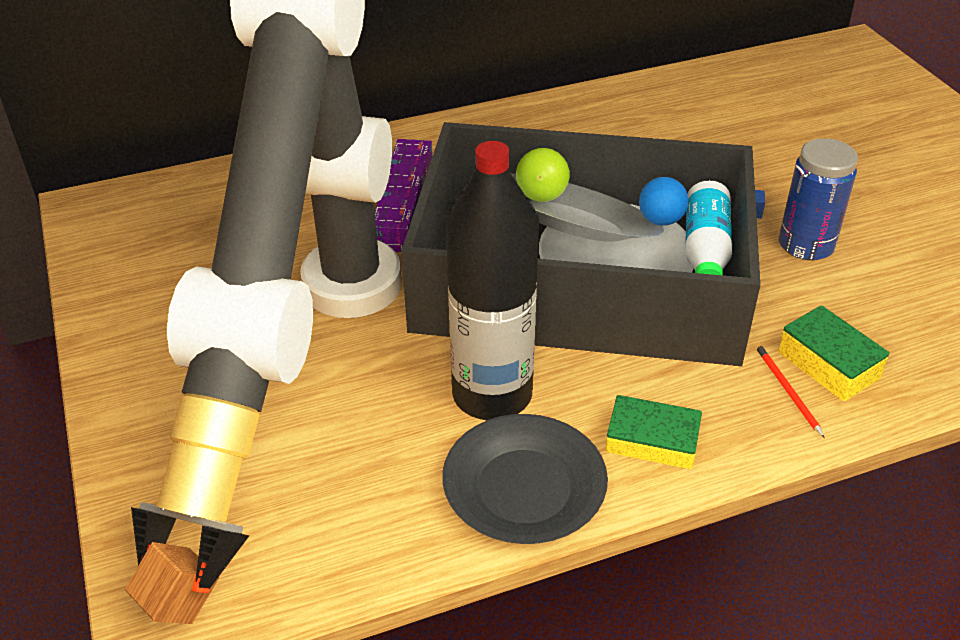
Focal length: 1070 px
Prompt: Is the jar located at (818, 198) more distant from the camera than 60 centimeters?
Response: yes

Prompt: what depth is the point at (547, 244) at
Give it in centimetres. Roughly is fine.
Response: 128 centimeters from the camera.

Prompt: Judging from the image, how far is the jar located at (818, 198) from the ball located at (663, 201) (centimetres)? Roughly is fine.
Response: 19 centimeters

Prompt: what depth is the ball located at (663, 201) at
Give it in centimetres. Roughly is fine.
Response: Around 122 centimeters.

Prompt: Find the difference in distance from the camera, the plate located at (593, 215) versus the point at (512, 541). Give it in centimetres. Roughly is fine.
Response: It's 30 centimeters farther away.

